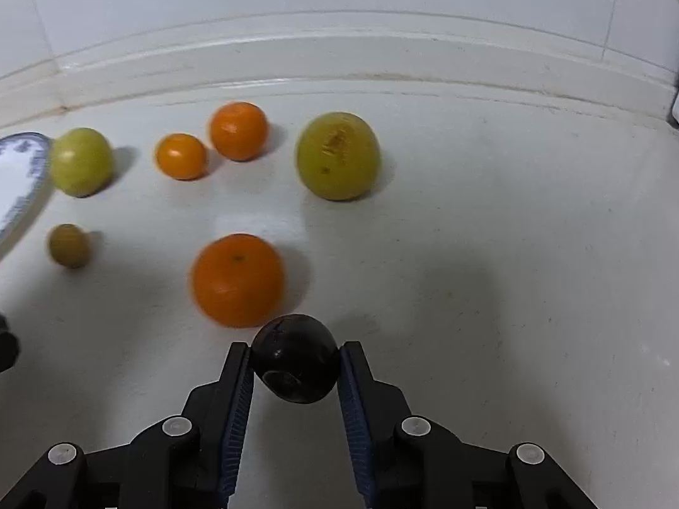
**I'm wondering whether the small orange fruit near x=238, y=280 is less wide than 0.08 metres. Yes or no?**
Yes

**Taking depth into account, what's the distance between the small tan round fruit near x=67, y=243 and the small orange fruit near x=238, y=280? Give it in meters.**
0.115

**Which is closer to the camera if you compare the small orange fruit near x=238, y=280 and the small tan round fruit near x=67, y=243?**
small orange fruit

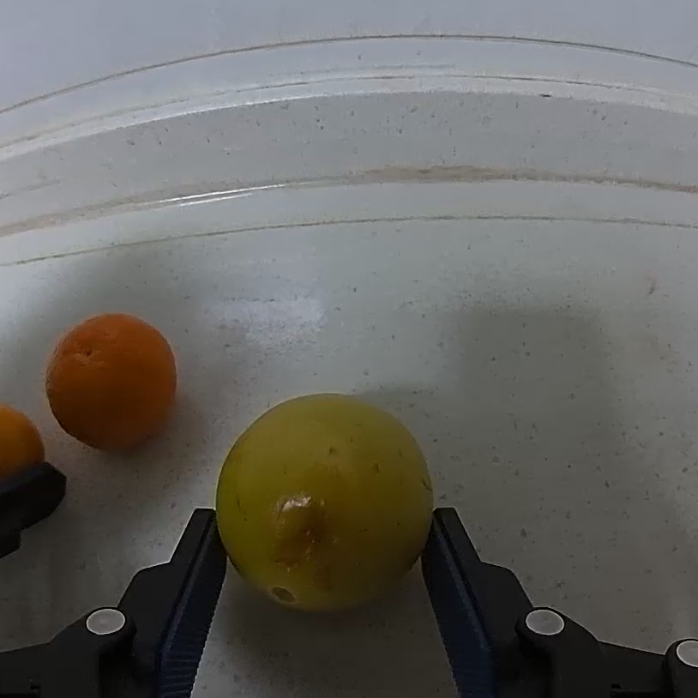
**I'm wondering whether the yellow-green fruit near x=322, y=495 is less wide than 0.07 metres. Yes or no?**
Yes

**Taking depth into account, what's the distance between the small orange near x=112, y=371 and the yellow-green fruit near x=322, y=495? Give it in meters.**
0.075

**Which is closer to the camera if you compare the small orange near x=112, y=371 and the yellow-green fruit near x=322, y=495?**
yellow-green fruit

